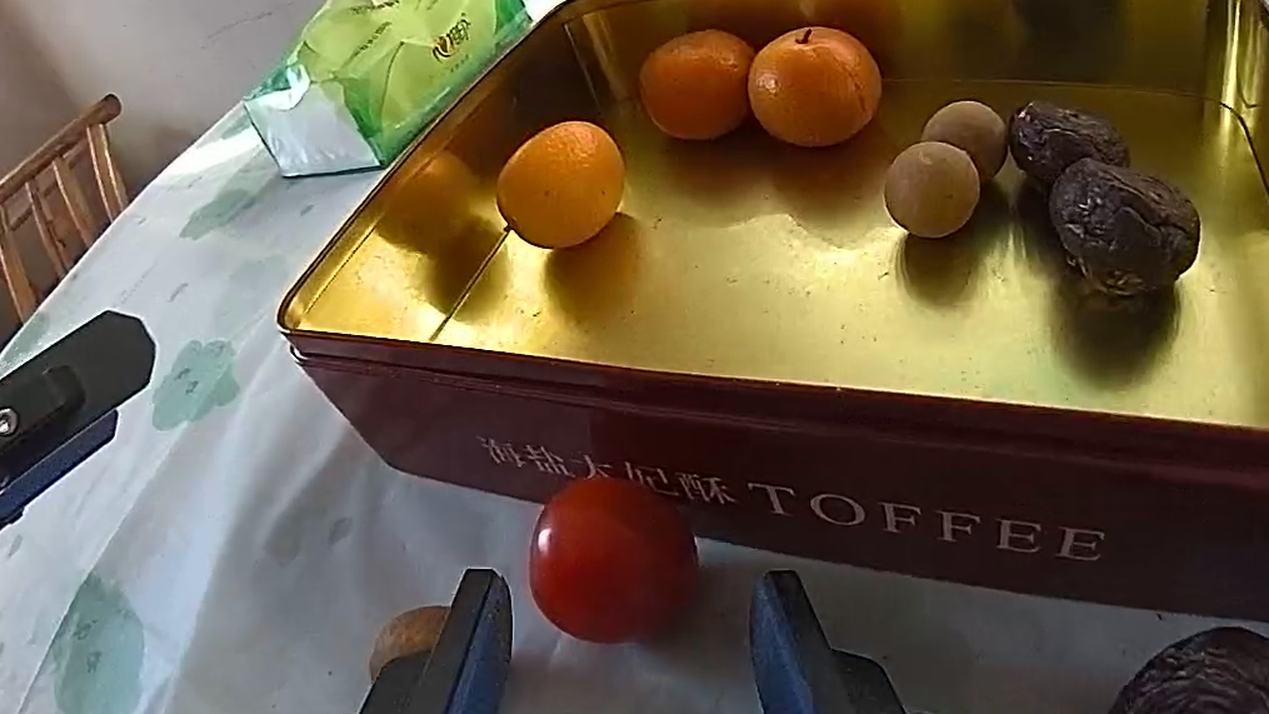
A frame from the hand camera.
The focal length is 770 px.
Is the red tomato at (614, 563) small enough across to fit a 1.3 cm opening? Answer yes or no. No
I'd like the distance from the camera to the red tomato at (614, 563). Measured from the camera, the red tomato at (614, 563) is 13.0 cm away.
